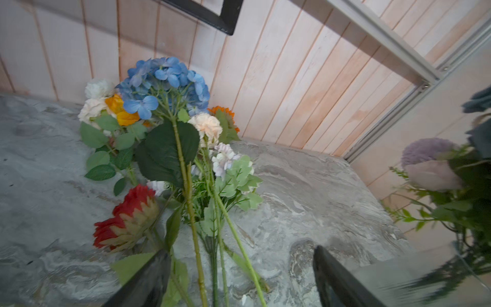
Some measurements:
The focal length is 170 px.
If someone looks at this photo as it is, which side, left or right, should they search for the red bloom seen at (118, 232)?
left
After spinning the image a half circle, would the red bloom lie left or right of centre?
right
